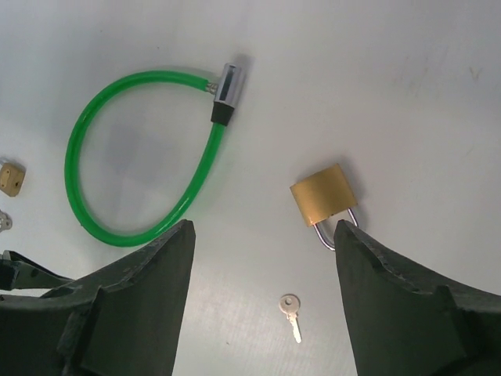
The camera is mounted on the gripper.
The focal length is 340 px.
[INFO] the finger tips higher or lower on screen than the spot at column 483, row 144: lower
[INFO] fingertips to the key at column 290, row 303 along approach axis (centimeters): 3.3
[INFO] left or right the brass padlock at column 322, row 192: right
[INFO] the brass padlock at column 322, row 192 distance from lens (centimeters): 28.9
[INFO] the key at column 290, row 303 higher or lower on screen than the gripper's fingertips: lower
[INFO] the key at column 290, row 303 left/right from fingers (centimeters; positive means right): 2.1
